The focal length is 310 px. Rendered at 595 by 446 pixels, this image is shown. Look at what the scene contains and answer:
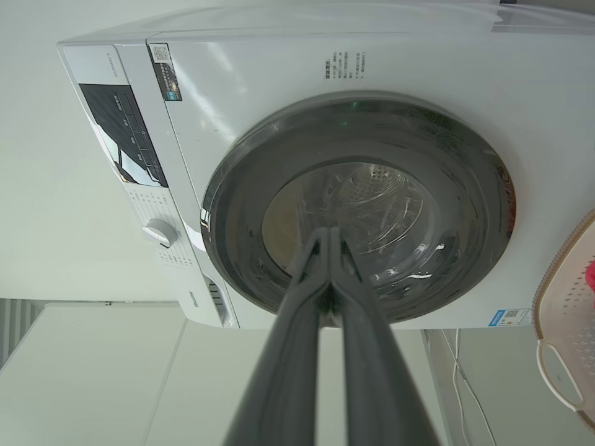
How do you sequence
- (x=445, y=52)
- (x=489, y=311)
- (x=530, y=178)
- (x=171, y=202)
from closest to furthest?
(x=445, y=52) < (x=530, y=178) < (x=171, y=202) < (x=489, y=311)

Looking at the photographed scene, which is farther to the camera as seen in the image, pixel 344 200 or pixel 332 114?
pixel 344 200

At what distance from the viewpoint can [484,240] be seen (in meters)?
0.451

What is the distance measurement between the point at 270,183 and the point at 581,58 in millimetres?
416

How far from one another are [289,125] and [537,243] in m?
0.484

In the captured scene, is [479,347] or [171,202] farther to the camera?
[479,347]

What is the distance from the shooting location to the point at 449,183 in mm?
408

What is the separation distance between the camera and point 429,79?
350 mm

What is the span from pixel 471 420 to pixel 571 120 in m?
1.168

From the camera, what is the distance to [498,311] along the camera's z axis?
0.637m

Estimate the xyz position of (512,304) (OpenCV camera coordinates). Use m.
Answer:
(0.467, 0.178, 0.619)

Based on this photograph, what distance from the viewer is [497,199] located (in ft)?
1.314

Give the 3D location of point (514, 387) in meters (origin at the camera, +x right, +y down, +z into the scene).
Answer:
(0.620, 0.475, 0.811)

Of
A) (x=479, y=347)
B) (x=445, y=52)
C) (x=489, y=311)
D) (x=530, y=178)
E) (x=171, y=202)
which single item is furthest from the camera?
(x=479, y=347)

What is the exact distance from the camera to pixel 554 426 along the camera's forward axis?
640 millimetres

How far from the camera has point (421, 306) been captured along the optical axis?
0.589 metres

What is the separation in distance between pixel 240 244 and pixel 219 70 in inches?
10.36

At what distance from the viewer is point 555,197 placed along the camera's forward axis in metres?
0.440

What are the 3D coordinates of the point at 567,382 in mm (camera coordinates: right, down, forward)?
(426, 254, 433)

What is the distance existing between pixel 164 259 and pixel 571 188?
2.364 feet

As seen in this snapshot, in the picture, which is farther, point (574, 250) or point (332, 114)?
point (574, 250)

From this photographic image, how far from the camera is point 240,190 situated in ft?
1.423

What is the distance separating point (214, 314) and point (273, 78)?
0.535m
